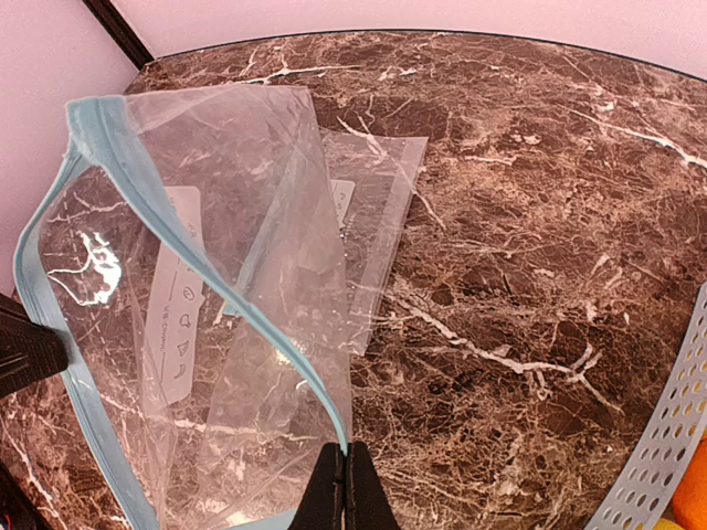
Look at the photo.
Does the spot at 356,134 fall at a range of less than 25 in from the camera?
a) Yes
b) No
a
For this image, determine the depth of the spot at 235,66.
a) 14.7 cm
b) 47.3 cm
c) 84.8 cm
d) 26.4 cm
b
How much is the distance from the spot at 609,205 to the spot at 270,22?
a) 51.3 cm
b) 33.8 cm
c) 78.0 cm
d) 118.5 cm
a
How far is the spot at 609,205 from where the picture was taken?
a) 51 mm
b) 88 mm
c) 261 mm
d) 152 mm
c
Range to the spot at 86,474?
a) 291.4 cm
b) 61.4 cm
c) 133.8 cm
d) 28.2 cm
d
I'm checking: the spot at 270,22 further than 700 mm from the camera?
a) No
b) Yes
a
